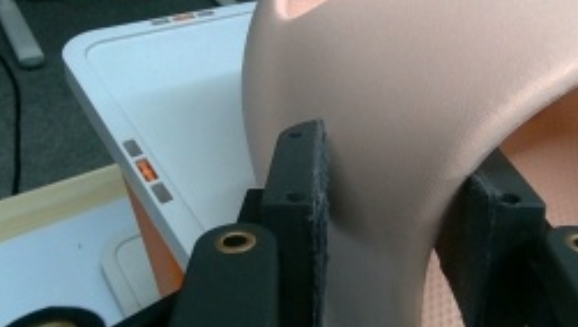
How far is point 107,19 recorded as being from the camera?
5.924ft

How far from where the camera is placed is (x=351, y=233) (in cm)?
10.2

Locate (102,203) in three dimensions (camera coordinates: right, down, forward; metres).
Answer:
(-0.142, 0.030, 0.401)

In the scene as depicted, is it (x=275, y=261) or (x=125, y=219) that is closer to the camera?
(x=275, y=261)

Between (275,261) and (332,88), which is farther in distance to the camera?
(332,88)

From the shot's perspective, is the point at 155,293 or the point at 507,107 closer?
the point at 507,107

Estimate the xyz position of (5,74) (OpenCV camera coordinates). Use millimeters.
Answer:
(-833, -265, 1532)

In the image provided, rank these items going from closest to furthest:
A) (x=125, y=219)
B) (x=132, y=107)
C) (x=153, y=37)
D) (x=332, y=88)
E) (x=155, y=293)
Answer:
(x=332, y=88) < (x=132, y=107) < (x=153, y=37) < (x=155, y=293) < (x=125, y=219)

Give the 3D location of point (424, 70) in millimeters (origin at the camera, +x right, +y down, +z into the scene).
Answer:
(26, -18, 94)

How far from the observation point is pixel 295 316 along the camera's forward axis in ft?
0.264

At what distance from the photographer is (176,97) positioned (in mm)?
224

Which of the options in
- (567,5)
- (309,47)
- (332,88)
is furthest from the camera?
(309,47)

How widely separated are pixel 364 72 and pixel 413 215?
0.127ft

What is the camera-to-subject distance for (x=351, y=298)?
10.7cm

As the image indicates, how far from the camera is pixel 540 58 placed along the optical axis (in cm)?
8.2

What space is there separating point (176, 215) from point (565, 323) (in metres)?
0.139

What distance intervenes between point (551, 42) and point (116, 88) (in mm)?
186

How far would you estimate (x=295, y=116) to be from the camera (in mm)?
138

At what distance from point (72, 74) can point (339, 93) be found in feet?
0.516

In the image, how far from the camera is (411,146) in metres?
0.090

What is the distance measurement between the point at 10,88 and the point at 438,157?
164.3cm

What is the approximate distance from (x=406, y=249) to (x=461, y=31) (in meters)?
0.045

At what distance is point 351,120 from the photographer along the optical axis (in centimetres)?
10.9
